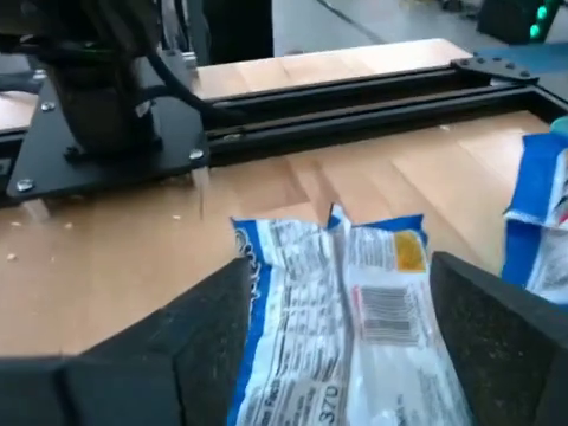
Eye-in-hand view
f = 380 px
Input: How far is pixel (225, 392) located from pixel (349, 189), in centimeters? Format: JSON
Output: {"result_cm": 20.6}
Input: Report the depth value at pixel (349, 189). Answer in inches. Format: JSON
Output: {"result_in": 10.6}
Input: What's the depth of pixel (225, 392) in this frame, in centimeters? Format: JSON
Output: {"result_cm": 8.1}
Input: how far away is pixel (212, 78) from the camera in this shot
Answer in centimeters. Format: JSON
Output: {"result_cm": 40.2}
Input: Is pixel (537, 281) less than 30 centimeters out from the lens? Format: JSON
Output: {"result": true}
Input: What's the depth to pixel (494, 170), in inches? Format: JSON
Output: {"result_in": 11.2}
